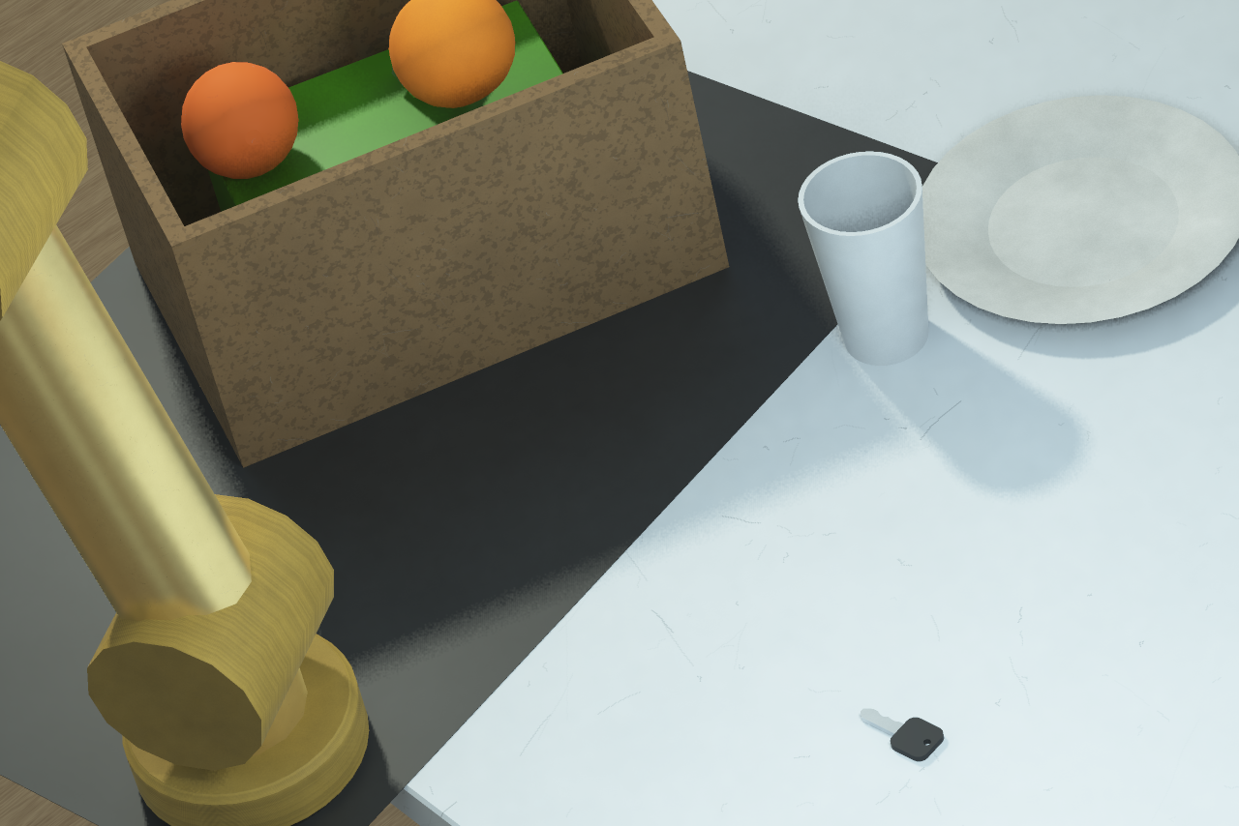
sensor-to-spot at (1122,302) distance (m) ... 2.61
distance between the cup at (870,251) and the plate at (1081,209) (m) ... 0.18
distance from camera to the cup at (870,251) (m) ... 2.55
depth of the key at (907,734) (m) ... 2.42
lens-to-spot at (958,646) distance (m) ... 2.47
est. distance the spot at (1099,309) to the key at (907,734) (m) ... 0.31
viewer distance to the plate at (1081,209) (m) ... 2.68
